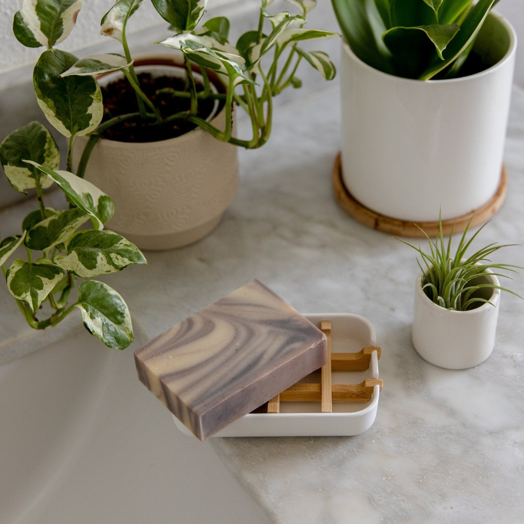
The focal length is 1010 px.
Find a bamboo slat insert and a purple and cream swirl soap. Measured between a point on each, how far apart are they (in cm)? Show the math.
Bamboo slat insert: at (336, 392), depth ≈ 64.2 cm
Purple and cream swirl soap: at (230, 359), depth ≈ 61.3 cm
Gap in the image plane ≈ 7.0 cm
Depth gap = 64.2 - 61.3 = 2.9 cm
Total distance = √(gap in the image plane² + depth gap²) = √(7.0² + 2.9²) = 7.6 cm
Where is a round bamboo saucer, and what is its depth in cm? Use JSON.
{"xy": [408, 225], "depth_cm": 74.9}
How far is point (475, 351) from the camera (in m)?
0.66
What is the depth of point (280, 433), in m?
0.63
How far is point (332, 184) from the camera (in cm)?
81.6
